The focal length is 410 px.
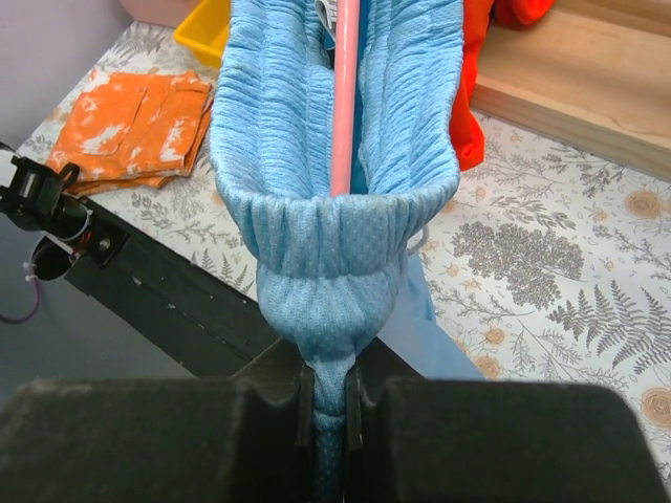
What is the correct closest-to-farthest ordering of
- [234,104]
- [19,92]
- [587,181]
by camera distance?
[234,104], [587,181], [19,92]

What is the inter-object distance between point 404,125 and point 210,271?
52.8 cm

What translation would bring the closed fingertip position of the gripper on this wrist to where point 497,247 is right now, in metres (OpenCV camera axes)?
(0.205, -0.030, 0.370)

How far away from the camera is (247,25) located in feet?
0.364

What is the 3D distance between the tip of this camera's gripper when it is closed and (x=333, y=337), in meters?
0.065

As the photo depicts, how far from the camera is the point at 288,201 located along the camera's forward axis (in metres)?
0.078

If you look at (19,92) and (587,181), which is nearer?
(587,181)

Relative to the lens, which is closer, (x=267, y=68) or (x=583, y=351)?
(x=267, y=68)

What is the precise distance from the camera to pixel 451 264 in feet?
1.718

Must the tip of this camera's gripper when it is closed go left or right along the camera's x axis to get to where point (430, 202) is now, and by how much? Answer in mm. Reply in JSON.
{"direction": "right", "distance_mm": 21}

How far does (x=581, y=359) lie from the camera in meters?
0.452

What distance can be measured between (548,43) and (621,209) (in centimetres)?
28.6

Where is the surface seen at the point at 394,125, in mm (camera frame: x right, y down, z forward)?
(16, -35, 109)

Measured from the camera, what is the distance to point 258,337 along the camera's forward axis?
21.26 inches

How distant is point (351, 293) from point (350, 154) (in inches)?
1.66

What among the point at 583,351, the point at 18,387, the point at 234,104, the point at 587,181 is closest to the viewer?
the point at 234,104

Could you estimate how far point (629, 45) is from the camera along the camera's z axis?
1.913ft

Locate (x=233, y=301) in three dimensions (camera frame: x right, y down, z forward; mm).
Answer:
(-141, 62, 568)

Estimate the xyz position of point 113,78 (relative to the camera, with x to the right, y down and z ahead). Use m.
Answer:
(-0.407, -0.327, 0.747)

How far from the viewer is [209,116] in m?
0.697

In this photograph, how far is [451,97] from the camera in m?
0.103

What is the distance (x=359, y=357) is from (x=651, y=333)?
0.497 m

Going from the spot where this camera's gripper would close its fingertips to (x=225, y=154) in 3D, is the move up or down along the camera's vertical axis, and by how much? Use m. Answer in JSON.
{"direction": "up", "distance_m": 0.043}

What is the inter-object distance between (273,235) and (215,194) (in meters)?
0.599

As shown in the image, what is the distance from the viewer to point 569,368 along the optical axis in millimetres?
451

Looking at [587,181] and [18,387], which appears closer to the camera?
[587,181]

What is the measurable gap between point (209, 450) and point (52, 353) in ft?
2.330
